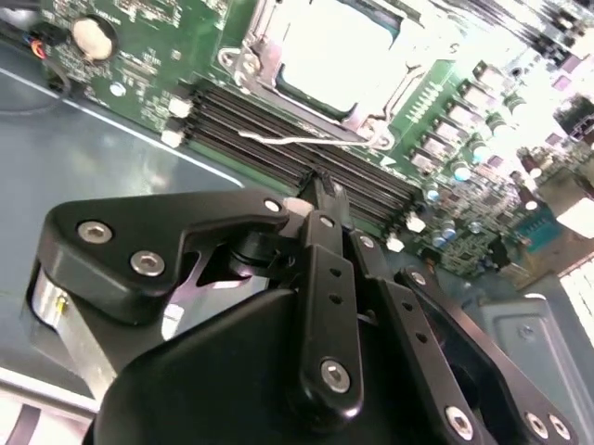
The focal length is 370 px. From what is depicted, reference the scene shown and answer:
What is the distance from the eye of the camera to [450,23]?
0.532ft

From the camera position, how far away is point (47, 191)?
169 mm

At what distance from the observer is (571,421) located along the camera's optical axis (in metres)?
0.153

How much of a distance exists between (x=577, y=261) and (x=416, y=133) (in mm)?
111

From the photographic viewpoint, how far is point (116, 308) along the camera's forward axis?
71mm

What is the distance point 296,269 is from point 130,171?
13.8 centimetres

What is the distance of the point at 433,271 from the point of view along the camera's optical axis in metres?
0.255

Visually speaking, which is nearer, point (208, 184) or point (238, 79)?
point (238, 79)

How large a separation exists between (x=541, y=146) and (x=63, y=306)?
0.727ft

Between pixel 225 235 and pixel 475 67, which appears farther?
pixel 475 67

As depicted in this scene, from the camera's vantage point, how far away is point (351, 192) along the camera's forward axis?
22.9 centimetres

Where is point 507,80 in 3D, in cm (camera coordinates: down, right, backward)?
(-6.7, 10.2, -17.5)

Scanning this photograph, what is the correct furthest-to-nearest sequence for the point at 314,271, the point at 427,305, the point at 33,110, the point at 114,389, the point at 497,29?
the point at 33,110, the point at 497,29, the point at 427,305, the point at 314,271, the point at 114,389

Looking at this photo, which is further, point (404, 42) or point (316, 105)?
point (316, 105)

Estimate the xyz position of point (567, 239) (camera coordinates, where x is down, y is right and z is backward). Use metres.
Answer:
(0.011, 0.153, -0.205)

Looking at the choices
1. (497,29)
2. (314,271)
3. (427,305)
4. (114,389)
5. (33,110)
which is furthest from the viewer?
(33,110)

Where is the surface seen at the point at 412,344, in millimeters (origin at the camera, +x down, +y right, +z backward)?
(28, 26, -81)

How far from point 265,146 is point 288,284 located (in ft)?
0.429

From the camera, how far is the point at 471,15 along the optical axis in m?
0.159

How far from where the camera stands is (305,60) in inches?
6.93

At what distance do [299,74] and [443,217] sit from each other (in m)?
0.127

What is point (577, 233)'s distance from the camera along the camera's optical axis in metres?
0.201

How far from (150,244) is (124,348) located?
0.021m
